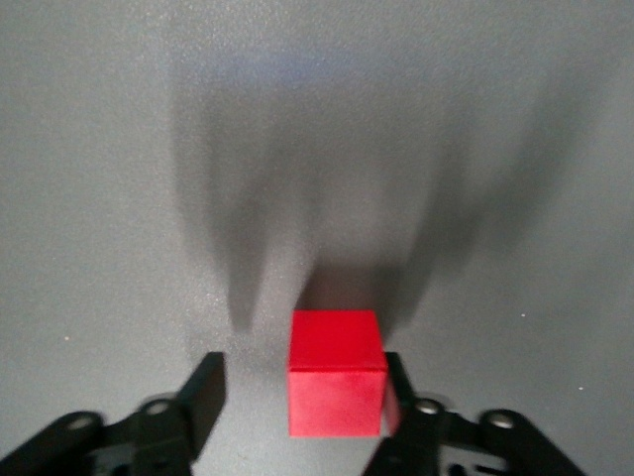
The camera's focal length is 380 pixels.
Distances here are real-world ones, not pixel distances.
Between the point at (581, 379) and the point at (119, 283), the distance is 22 centimetres.
Between the point at (245, 142) and the point at (119, 283), the more distant from the lens is the point at (119, 283).
The actual distance between the point at (297, 169) and the point at (117, 253) is close to 8 centimetres.
